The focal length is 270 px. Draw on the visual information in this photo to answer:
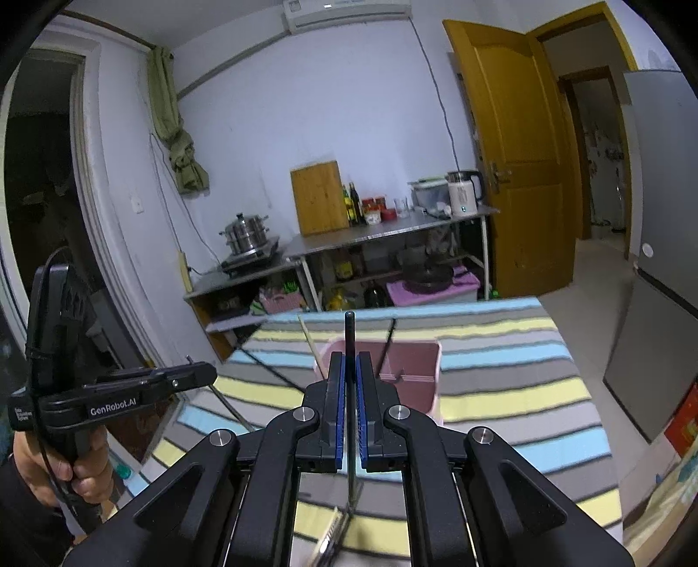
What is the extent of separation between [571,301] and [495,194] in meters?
0.985

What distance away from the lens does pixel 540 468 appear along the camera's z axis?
207mm

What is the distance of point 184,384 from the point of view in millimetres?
163

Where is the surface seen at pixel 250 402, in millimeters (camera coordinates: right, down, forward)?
(-184, 208, 460)

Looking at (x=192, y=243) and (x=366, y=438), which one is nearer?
(x=366, y=438)

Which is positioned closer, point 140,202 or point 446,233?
point 140,202

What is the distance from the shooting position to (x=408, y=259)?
1.671m

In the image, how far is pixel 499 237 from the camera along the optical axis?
1.419 meters

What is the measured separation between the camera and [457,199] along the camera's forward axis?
1260 mm

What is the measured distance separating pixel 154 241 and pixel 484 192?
69.98 inches

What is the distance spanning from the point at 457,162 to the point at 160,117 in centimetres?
196.9

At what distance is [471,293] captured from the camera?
1429 mm

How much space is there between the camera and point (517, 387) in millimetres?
336

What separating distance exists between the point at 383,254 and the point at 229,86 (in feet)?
5.227

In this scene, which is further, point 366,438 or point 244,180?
point 244,180

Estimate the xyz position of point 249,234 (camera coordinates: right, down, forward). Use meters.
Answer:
(-0.543, -0.324, 1.404)

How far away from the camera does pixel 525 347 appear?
15.76 inches
